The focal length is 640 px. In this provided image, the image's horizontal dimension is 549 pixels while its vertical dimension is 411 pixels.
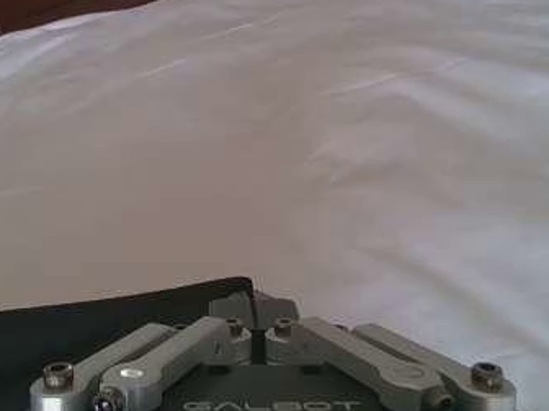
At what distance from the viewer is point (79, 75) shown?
2.958ft

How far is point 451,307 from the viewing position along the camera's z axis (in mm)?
357

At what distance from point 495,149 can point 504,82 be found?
10.2 centimetres

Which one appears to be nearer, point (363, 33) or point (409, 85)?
point (409, 85)

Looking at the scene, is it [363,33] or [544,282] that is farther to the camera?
[363,33]

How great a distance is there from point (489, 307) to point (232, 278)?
0.155m

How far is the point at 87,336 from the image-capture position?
38.7 cm

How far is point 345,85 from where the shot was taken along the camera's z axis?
60.3cm

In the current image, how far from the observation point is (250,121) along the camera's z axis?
2.001 feet

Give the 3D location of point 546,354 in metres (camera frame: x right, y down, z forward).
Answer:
(0.128, 0.070, 0.320)

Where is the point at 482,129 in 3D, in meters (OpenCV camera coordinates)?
(0.154, -0.057, 0.489)

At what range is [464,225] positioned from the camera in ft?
1.340

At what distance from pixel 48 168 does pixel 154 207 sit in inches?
7.36

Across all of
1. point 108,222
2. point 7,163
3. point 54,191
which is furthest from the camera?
point 7,163

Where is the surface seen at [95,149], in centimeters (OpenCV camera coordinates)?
(-18.7, -5.9, 65.4)

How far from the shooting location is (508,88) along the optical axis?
53.0 centimetres

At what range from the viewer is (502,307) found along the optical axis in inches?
13.75

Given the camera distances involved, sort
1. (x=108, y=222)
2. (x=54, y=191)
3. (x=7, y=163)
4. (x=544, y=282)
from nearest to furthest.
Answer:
(x=544, y=282) → (x=108, y=222) → (x=54, y=191) → (x=7, y=163)

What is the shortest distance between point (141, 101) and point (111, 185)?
0.641 ft

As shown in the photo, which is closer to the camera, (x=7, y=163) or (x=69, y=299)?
(x=69, y=299)

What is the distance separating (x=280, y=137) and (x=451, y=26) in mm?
238

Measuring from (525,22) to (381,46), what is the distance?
0.466ft

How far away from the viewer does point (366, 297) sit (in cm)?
37.8
